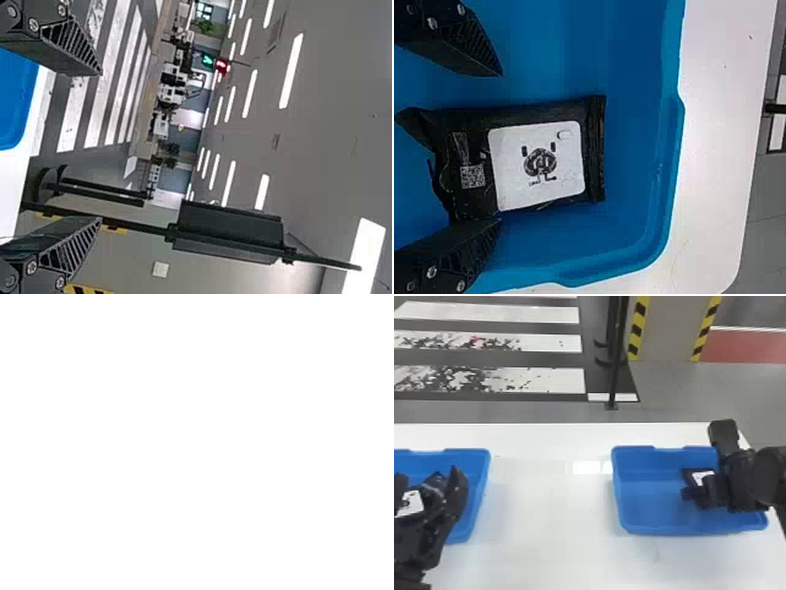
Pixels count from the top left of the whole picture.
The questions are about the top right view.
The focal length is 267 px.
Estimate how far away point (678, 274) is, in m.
0.307
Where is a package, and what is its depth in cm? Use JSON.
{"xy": [481, 153], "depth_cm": 16.7}
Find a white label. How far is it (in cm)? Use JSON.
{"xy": [539, 165], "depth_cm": 18.5}
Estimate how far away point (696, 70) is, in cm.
26.3
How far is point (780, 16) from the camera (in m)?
1.323
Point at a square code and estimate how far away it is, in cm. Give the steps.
Location: (473, 176)
Edge pixels: (471, 165), (474, 188)
Span in the image = sqrt((474 - 471)**2 + (188 - 165)**2) = 23 px
True span ~ 1.4 cm
Depth = focal length * true span / span in the image = 267 * 1.4 / 23 = 16.3 cm
